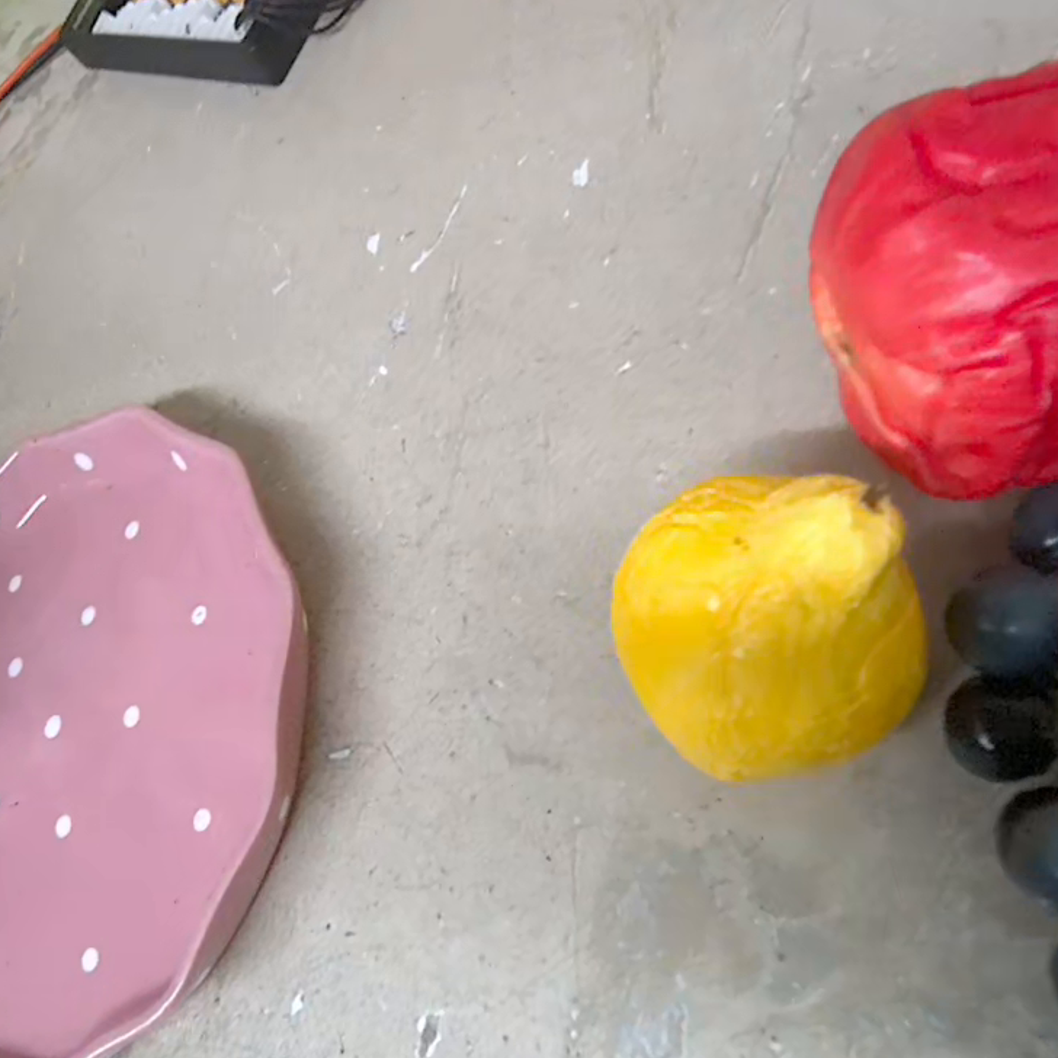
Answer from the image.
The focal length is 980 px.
In terms of distance to the camera, which is greater: the crinkled yellow toy pear or the pink polka-dot fruit bowl?
the pink polka-dot fruit bowl
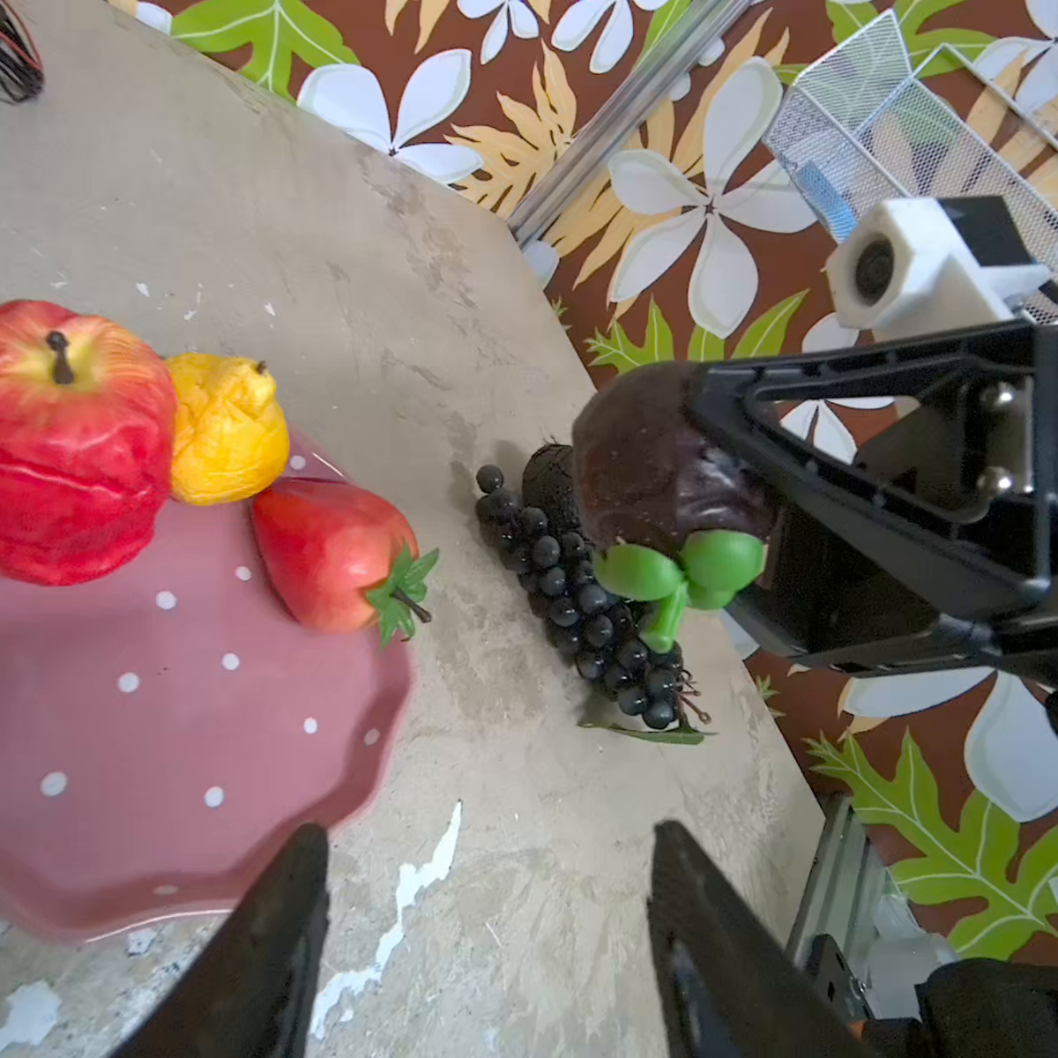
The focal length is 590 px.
In terms of distance to the camera, which is greater: the red strawberry @ (x=339, y=545) or the pink polka-dot fruit bowl?
the red strawberry
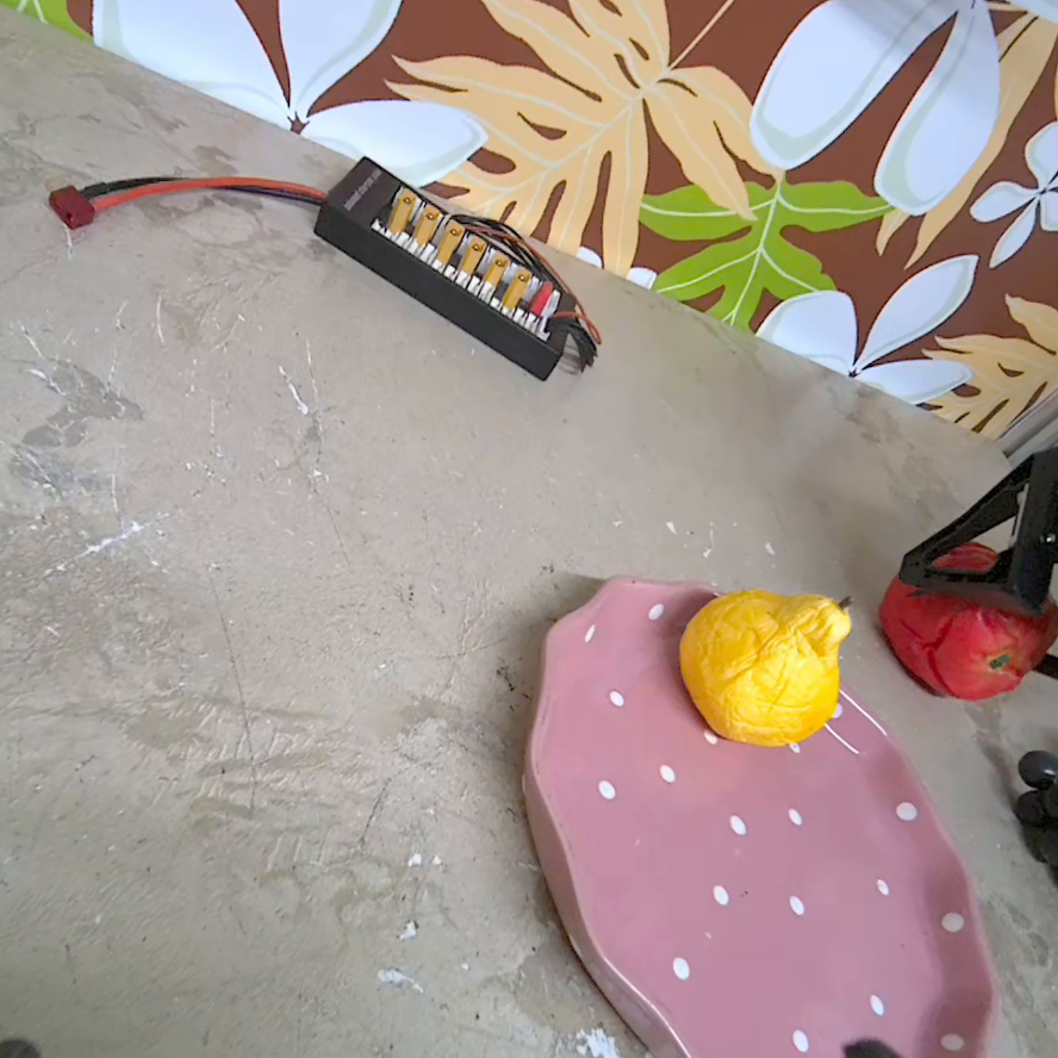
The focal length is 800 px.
In terms of distance to the camera, which is greater: the black connector board or the pink polka-dot fruit bowl?
the black connector board
